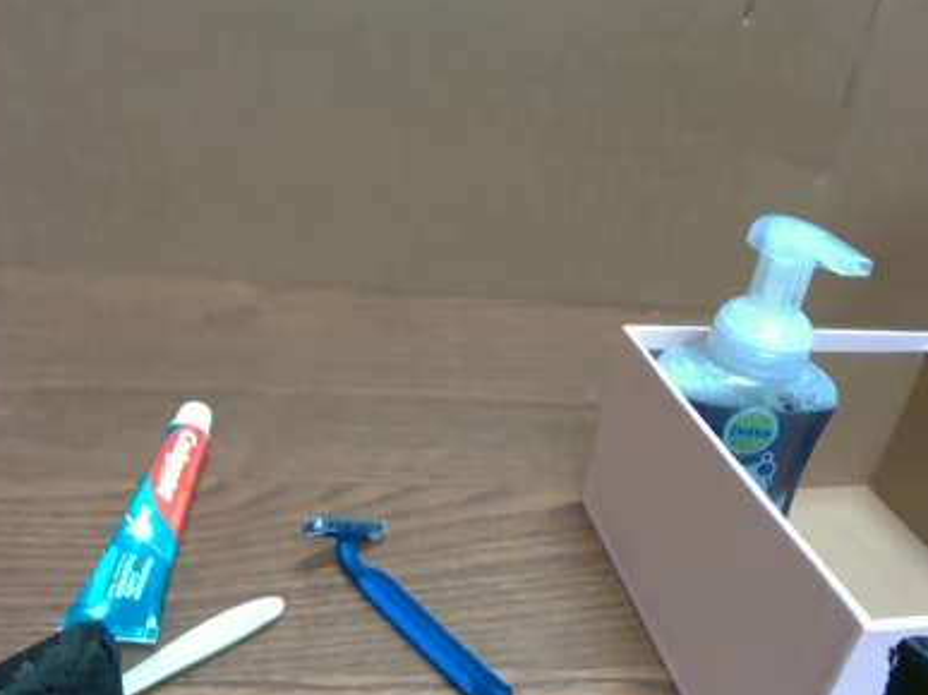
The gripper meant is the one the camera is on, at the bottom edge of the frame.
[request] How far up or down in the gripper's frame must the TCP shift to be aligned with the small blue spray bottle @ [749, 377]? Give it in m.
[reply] Down by 0.067 m
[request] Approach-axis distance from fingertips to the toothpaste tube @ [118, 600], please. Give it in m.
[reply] Approx. 0.158 m
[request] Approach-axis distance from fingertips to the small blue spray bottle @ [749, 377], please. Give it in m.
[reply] Approx. 0.224 m
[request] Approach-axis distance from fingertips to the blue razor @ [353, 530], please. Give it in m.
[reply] Approx. 0.217 m
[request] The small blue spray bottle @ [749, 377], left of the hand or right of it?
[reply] Right
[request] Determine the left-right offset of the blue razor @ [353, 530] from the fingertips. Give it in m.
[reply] Left by 0.070 m
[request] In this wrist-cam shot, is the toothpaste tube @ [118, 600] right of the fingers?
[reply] Nope
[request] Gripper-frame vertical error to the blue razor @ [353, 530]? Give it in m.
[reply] Down by 0.140 m
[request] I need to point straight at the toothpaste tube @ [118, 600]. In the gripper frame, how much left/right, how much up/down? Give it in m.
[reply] Left by 0.148 m, then down by 0.130 m
